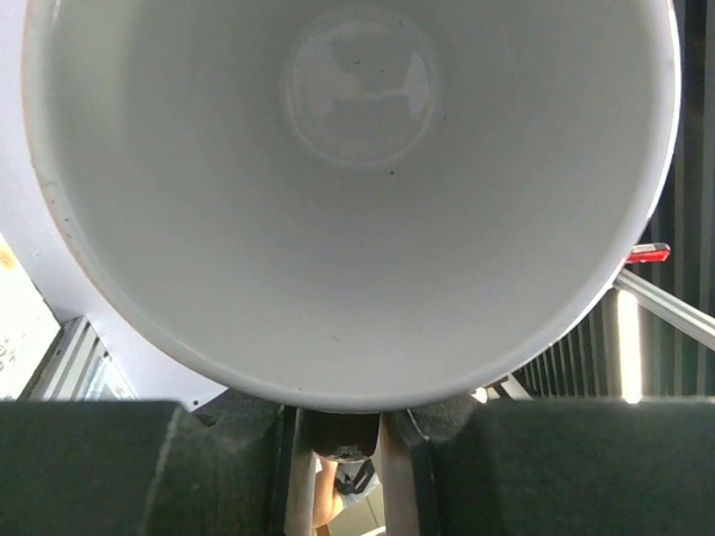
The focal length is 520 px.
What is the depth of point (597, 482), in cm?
3.0
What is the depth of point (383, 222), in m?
0.110
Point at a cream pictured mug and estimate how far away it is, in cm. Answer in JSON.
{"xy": [350, 145], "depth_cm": 11.7}
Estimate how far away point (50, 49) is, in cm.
7.0
